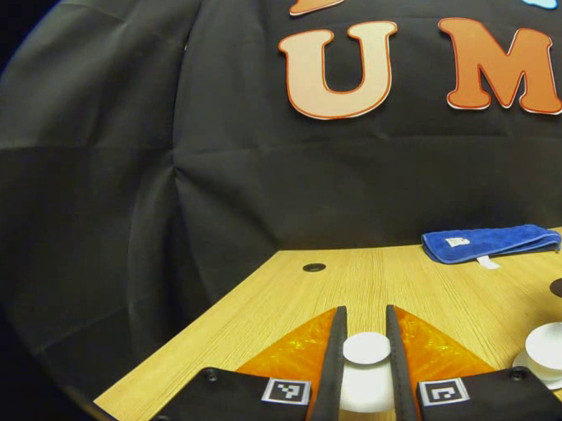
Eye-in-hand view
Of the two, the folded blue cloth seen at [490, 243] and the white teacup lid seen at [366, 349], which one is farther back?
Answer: The folded blue cloth
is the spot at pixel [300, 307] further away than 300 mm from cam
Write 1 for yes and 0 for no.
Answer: 1
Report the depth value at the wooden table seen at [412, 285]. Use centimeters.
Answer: 43.8 cm
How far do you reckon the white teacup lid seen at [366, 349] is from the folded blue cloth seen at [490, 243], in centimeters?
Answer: 59.8 cm
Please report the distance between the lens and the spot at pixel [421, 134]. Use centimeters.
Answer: 54.6 cm
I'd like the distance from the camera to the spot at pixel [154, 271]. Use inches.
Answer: 23.5 in
